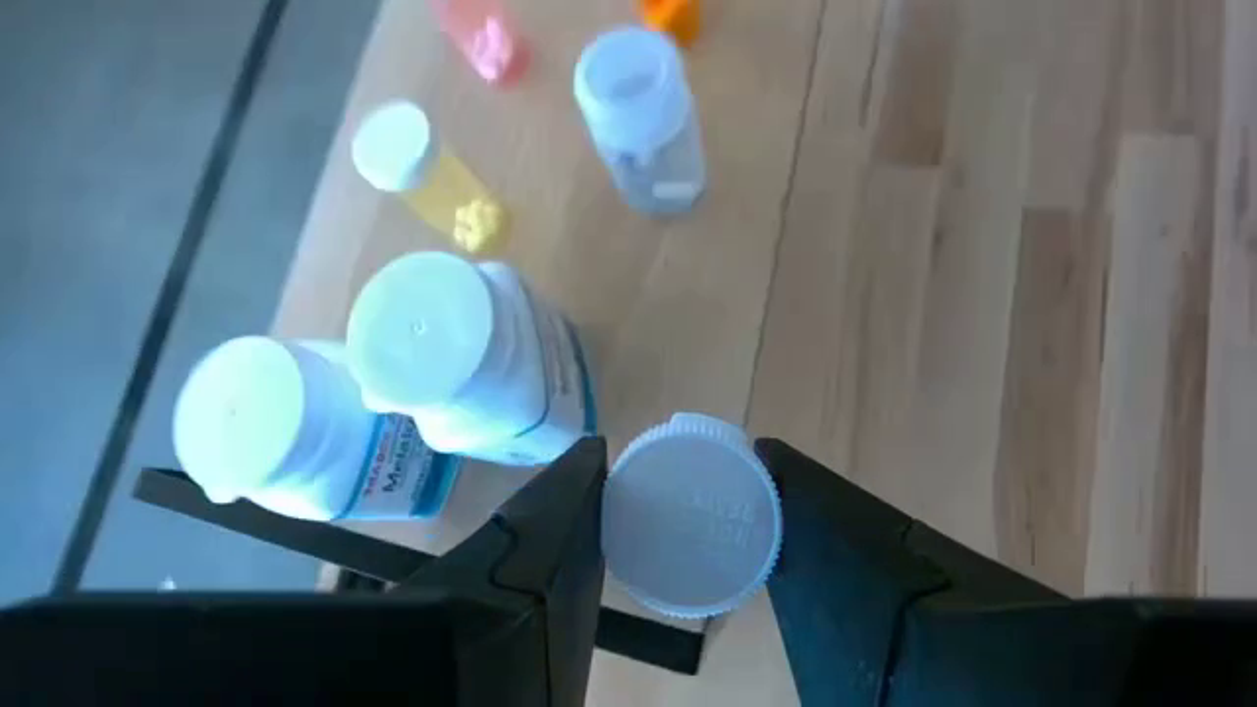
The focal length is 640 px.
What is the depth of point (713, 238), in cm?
22.8
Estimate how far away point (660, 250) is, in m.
0.23
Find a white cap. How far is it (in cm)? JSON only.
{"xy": [692, 503], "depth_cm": 8.7}
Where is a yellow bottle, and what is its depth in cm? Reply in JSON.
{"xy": [413, 167], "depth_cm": 19.3}
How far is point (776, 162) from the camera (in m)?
0.23
